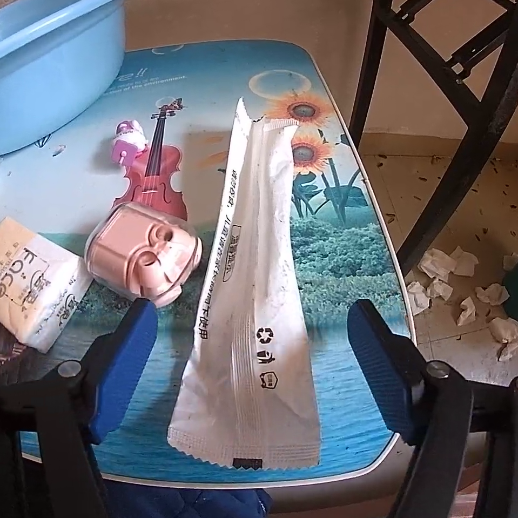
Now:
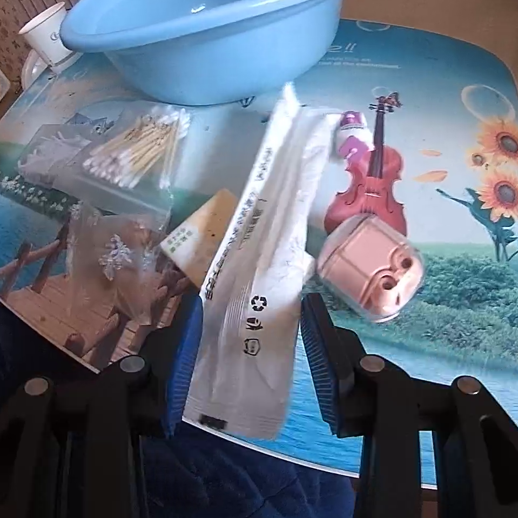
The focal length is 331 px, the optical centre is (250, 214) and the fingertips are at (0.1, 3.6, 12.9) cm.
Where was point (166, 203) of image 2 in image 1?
out of view
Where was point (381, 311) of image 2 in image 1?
[151, 291]
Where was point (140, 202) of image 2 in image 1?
out of view
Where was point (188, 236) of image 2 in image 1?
out of view
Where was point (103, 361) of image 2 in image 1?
out of view
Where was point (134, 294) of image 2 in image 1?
out of view
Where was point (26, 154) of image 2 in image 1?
out of view
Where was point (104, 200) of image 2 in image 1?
out of view
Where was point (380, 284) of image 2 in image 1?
[140, 262]
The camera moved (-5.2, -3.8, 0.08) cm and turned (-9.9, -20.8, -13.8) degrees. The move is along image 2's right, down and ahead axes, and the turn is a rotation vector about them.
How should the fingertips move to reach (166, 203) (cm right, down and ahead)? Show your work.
Same point in image 1: out of view, so can't triangulate
Estimated depth ≈ 18.6 cm
Right of the camera ≈ -4.9 cm
Down from the camera ≈ -0.7 cm
Offset = (right, down, depth) − fingertips = (-4.9, -0.7, 18.6) − (0.1, 3.6, 12.9) = (-5.0, -4.3, 5.7) cm
Between the fingers? no
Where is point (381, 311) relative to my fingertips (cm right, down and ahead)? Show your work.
Same point in image 1: (151, 291)
Lens distortion: too large to triangulate
Estimated depth ≈ 13.0 cm
Right of the camera ≈ 5.6 cm
Down from the camera ≈ 4.1 cm
Offset = (right, down, depth) − fingertips = (5.6, 4.1, 13.0) − (0.1, 3.6, 12.9) = (5.5, 0.5, 0.1) cm
Between the fingers? no
